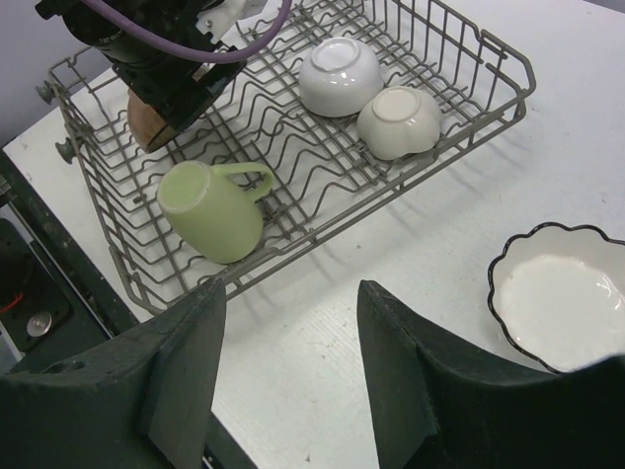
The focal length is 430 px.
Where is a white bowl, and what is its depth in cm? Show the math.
Location: (341, 81)
Edge pixels: (308, 108), (369, 47)
Size in pixels = sqrt((369 - 308)**2 + (108 - 47)**2) = 86 px
Physical size ~ 10.4 cm
Distance from the camera = focal length * physical size / size in pixels = 430 * 10.4 / 86 = 52.0 cm
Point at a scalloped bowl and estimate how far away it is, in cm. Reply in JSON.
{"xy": [580, 296], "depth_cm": 38.9}
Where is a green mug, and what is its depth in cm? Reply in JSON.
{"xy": [210, 209], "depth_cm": 40.1}
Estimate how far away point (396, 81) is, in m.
0.561
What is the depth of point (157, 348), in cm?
8.3
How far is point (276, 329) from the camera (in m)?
0.438
